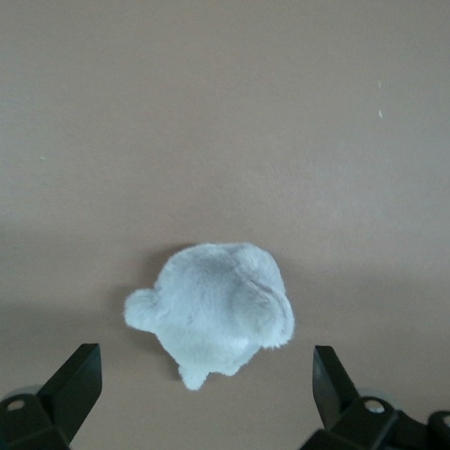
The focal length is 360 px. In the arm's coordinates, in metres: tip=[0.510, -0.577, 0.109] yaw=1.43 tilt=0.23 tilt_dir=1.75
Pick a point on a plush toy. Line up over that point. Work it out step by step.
Plush toy: at (215, 307)
Spot straight below the gripper: (194, 333)
Gap right in the image ~ 0.012 m
Gap up in the image ~ 0.017 m
Image right, in the arm's axes = (cos(yaw), sin(yaw)) = (cos(1.43), sin(1.43)) = (0.140, 0.990)
Image up, in the arm's axes = (-sin(yaw), cos(yaw)) = (-0.990, 0.140)
Move = gap right * image right + gap up * image up = 0.012 * (0.140, 0.990) + 0.017 * (-0.990, 0.140) = (-0.015, 0.014) m
New position = tip + move = (0.510, -0.577) + (-0.015, 0.014) = (0.495, -0.563) m
Length of the move = sqrt((-0.015)**2 + 0.014**2) = 0.021 m
Already lined up (within 0.02 m)? 0.021 >= 0.02, so no
